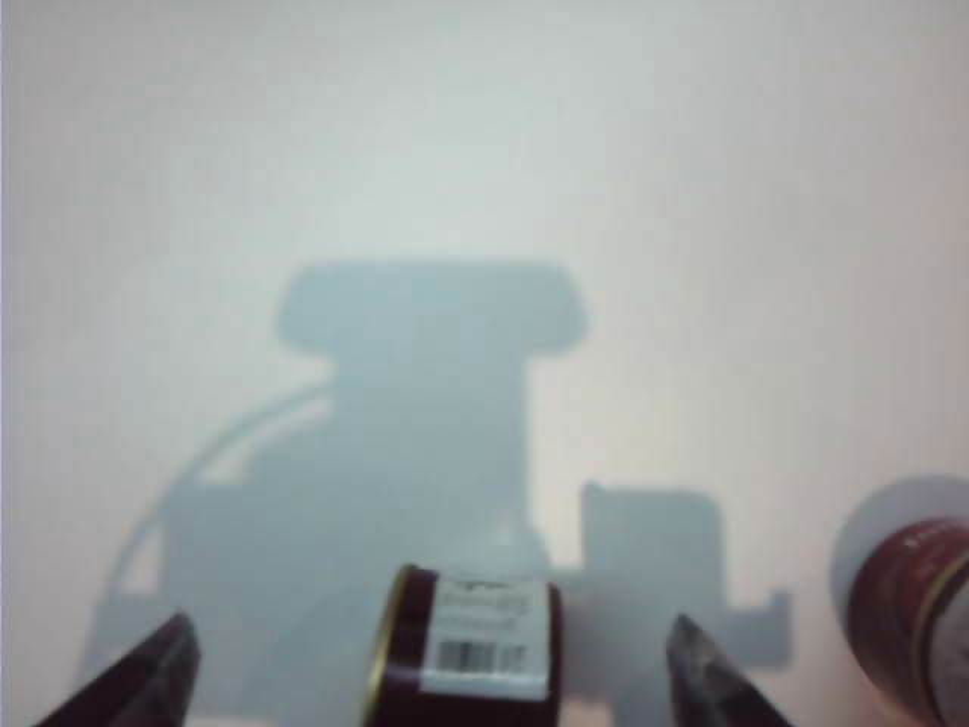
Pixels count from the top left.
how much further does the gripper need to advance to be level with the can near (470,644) 2.7 centimeters.
